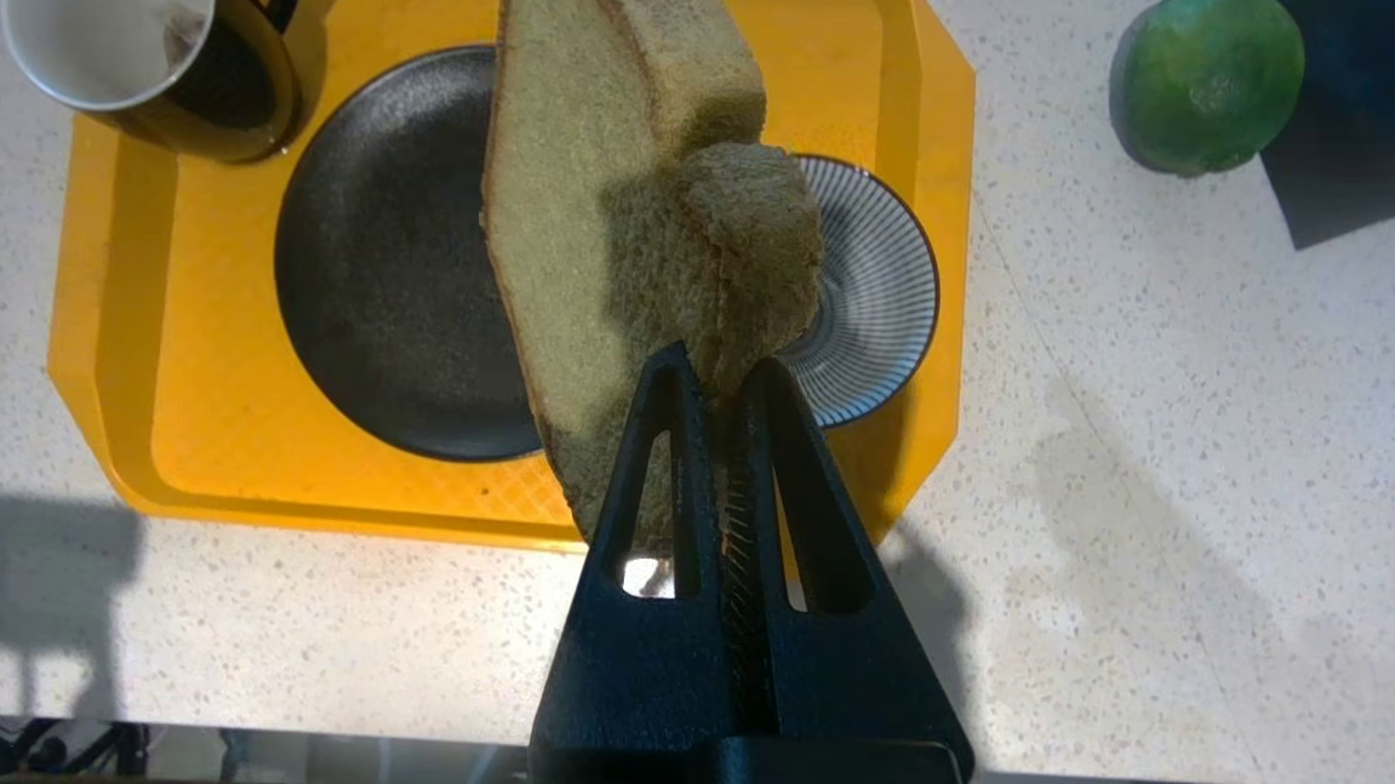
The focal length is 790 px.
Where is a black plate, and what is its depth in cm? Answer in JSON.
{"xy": [388, 292], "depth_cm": 38.7}
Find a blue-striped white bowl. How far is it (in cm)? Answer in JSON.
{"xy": [857, 353], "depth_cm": 36.0}
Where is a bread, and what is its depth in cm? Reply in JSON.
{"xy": [647, 210], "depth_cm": 13.4}
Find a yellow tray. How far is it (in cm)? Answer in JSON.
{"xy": [222, 440], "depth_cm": 39.8}
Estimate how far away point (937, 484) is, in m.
0.38
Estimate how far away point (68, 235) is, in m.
0.38
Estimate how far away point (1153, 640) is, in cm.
37.0
